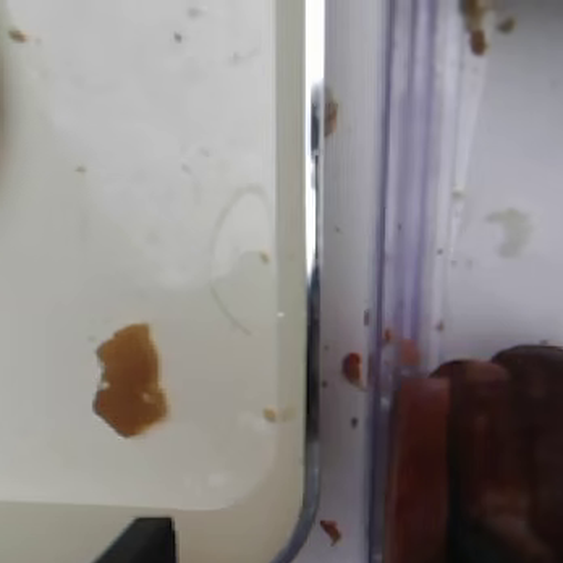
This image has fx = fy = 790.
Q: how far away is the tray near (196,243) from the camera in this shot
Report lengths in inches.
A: Approx. 6.6 inches
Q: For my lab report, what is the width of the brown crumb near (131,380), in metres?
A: Approx. 0.014 metres
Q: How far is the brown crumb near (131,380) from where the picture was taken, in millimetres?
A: Approx. 178 millimetres
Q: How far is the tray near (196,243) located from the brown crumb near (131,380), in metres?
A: Approx. 0.035 metres
